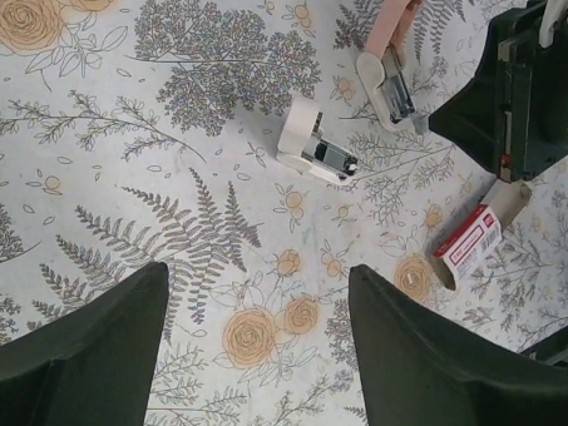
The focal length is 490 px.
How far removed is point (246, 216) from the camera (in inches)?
12.85

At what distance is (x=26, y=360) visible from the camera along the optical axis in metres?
0.07

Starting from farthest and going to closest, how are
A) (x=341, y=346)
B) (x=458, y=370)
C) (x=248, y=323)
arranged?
(x=341, y=346)
(x=248, y=323)
(x=458, y=370)

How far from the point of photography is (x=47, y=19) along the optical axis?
0.27 metres

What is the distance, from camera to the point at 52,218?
26.9 cm

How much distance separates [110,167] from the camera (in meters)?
0.28

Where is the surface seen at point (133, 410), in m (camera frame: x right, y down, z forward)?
(-0.035, 0.046, 0.112)

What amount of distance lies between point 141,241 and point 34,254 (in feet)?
0.20

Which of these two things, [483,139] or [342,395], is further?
[342,395]

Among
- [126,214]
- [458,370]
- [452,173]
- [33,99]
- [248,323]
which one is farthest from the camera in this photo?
[452,173]

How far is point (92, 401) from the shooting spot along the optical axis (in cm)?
8.5

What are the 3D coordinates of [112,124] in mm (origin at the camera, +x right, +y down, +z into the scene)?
(-101, -52, 283)

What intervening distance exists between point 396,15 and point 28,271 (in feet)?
0.89

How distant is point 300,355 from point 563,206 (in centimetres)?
32.0

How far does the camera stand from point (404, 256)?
394 millimetres

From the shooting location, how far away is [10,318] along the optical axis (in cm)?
26.1

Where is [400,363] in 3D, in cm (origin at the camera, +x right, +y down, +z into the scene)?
(2.2, 2.8, 9.3)

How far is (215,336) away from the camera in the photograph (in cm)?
31.8

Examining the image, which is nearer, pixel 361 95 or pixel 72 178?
pixel 72 178

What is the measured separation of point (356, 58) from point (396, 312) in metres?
0.30

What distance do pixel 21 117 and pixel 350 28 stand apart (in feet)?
0.77

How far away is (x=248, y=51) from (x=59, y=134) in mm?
133
